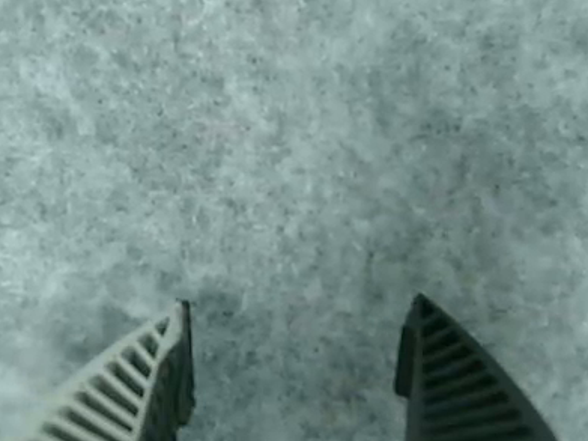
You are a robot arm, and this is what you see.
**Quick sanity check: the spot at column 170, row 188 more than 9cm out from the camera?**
yes

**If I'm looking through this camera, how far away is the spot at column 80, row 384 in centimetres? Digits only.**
9.6

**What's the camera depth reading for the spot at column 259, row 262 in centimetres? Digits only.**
11.9

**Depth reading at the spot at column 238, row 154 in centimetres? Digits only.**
11.8

